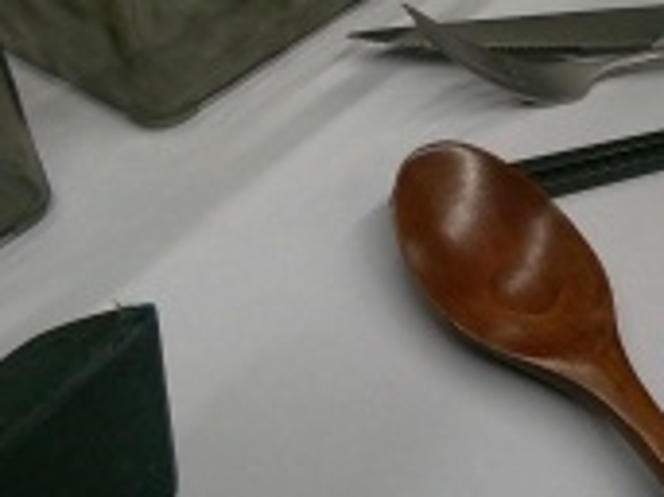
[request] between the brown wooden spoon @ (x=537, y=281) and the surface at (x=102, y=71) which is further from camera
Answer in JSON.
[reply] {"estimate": "surface at (x=102, y=71)"}
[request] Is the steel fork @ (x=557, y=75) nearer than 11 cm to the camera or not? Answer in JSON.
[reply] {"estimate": false}
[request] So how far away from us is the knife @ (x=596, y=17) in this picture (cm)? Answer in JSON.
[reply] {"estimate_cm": 26.8}
